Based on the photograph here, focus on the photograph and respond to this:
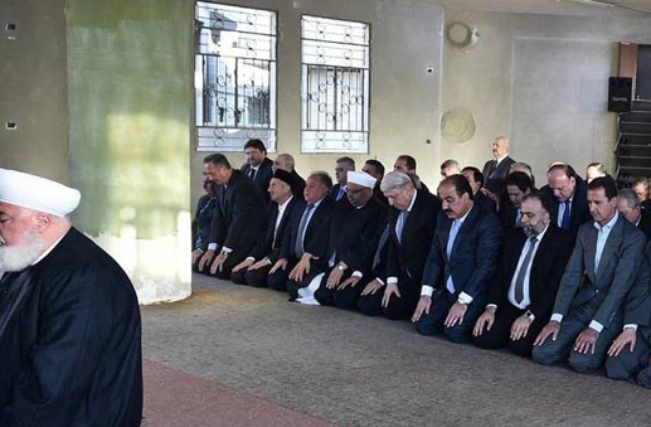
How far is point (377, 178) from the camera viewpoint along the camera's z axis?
30.9ft

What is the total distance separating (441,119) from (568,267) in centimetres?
1075

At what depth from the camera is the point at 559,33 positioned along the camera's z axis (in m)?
16.7

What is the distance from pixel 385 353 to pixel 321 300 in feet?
5.45

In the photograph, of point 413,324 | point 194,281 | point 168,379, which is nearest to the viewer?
point 168,379

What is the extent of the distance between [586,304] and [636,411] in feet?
3.53

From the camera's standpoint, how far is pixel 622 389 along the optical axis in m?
5.12

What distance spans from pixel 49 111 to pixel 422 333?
6.62m

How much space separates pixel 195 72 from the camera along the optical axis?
1249 cm

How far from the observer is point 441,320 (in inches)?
254

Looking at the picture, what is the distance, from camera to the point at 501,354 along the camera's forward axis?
235 inches

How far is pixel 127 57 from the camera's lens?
7188mm

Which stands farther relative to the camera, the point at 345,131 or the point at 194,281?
the point at 345,131

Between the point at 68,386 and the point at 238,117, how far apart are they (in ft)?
33.4

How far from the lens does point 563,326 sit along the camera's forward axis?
570 cm

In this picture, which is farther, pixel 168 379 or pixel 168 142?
pixel 168 142

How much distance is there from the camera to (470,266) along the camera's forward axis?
6451 mm

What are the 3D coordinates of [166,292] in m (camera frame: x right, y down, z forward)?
(-1.21, 0.61, 7.46)

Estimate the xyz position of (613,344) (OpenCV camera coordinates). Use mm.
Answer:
(1627, 739, 5363)

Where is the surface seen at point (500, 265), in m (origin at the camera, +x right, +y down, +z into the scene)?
(1.15, 0.34, 6.28)

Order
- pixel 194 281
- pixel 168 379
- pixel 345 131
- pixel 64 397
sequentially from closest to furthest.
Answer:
pixel 64 397 < pixel 168 379 < pixel 194 281 < pixel 345 131

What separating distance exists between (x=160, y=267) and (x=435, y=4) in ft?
30.6
